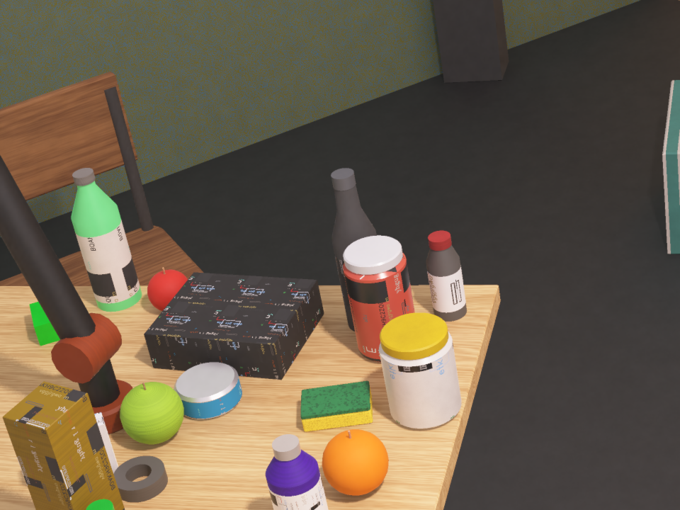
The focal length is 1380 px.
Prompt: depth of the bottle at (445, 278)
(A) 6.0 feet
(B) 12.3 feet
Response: A

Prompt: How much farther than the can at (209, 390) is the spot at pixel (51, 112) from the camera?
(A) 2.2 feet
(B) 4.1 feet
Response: B

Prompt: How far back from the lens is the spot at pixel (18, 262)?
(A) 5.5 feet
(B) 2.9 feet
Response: A

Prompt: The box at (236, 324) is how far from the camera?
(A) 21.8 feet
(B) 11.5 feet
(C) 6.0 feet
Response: C

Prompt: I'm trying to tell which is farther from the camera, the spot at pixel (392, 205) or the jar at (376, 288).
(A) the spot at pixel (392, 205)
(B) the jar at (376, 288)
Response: A

